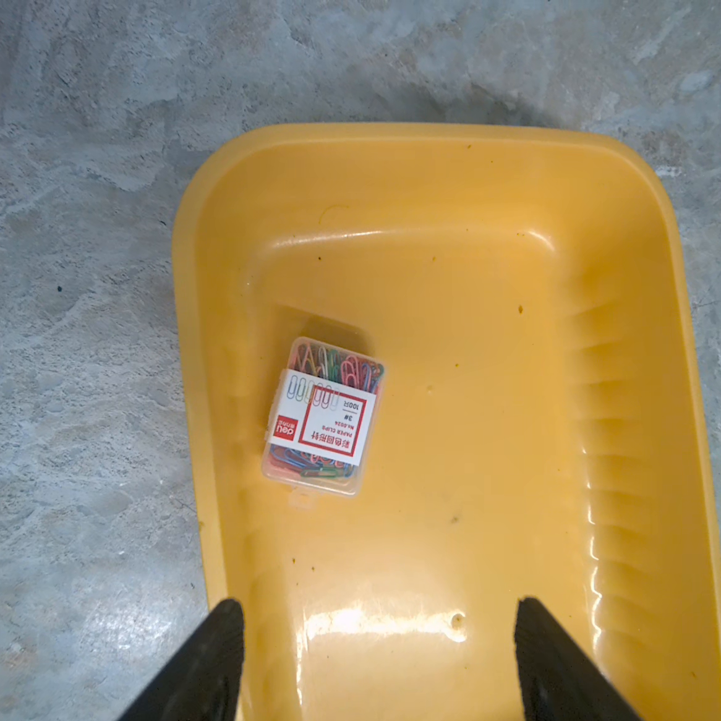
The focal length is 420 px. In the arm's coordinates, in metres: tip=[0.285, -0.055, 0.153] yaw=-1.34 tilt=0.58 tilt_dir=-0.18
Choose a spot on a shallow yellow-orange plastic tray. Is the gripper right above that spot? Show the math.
Shallow yellow-orange plastic tray: pixel (478, 253)
Where the gripper would land: (311, 490)
Offset right in the image ≈ 0.105 m
Offset up in the image ≈ 0.135 m
Image right, in the arm's axes = (cos(yaw), sin(yaw)) = (cos(-1.34), sin(-1.34)) = (0.229, -0.973)
Image up, in the arm's axes = (-sin(yaw), cos(yaw)) = (0.973, 0.229)
Move = offset right * image right + offset up * image up = 0.105 * (0.229, -0.973) + 0.135 * (0.973, 0.229) = (0.155, -0.071) m
Target = tip + move = (0.285, -0.055) + (0.155, -0.071) = (0.440, -0.126) m
Distance to move = sqrt(0.155^2 + (-0.071)^2) = 0.170 m
Lined up (within 0.02 m)? 0.170 >= 0.02, so no
